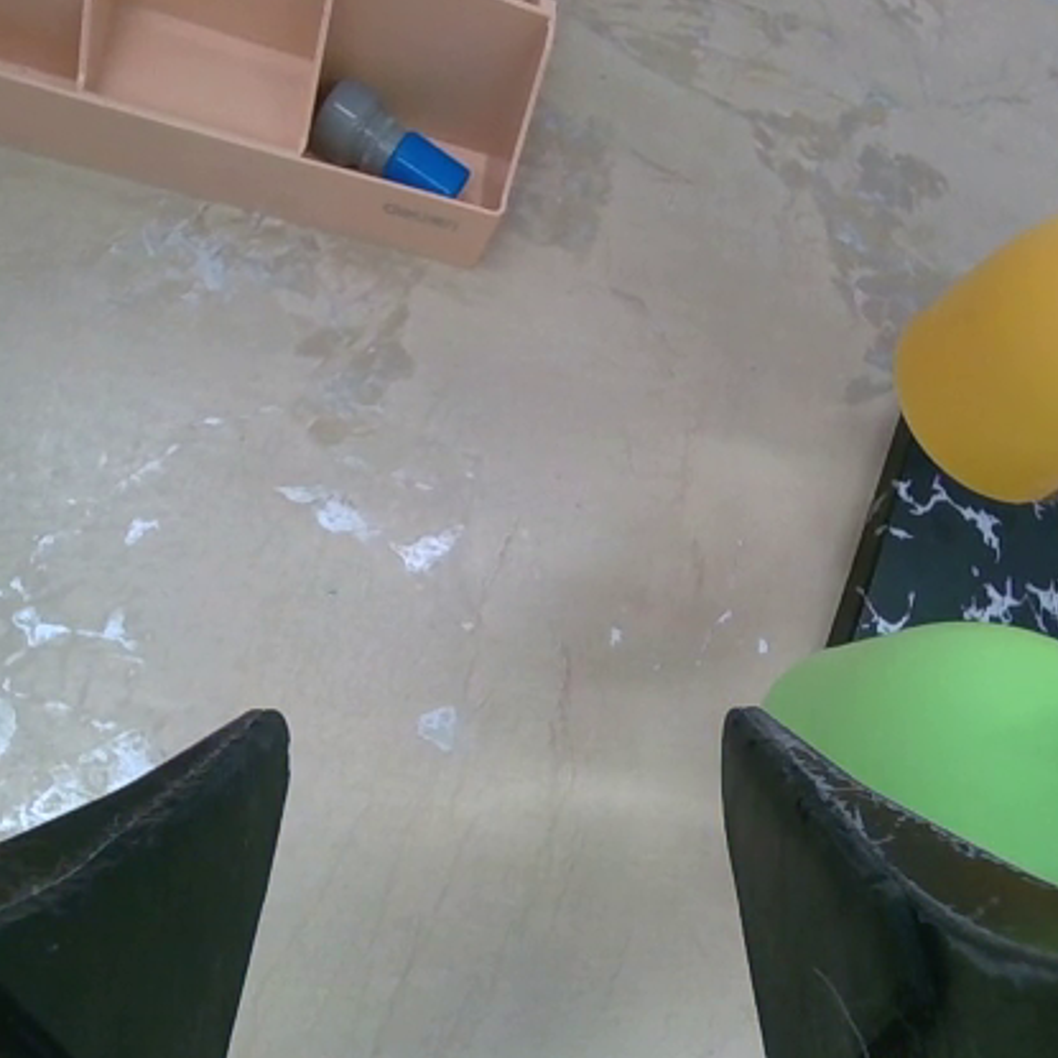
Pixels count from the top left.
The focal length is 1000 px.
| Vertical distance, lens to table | 381 mm |
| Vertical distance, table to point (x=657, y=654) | 0 mm |
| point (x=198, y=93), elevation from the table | 24 mm |
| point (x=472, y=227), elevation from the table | 30 mm |
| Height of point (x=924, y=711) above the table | 187 mm |
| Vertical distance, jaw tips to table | 237 mm |
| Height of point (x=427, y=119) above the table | 19 mm |
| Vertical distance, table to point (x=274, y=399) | 0 mm |
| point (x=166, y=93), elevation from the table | 24 mm |
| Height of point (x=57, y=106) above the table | 33 mm |
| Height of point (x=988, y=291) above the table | 163 mm |
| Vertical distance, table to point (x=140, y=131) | 33 mm |
